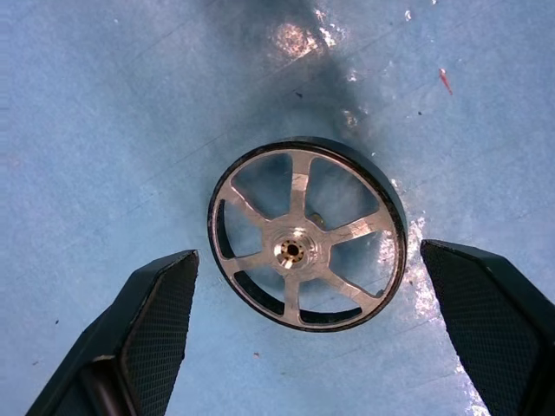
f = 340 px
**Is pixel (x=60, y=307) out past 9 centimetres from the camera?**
Yes.

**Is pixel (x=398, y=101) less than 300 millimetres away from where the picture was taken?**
Yes.

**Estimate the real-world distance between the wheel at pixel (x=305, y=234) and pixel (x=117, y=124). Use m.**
Somewhere around 0.097 metres.

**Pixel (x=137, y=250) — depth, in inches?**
6.8 inches or so.

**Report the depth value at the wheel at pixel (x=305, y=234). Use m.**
That's 0.132 metres.

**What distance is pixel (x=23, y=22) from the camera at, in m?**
Somewhere near 0.143 metres.

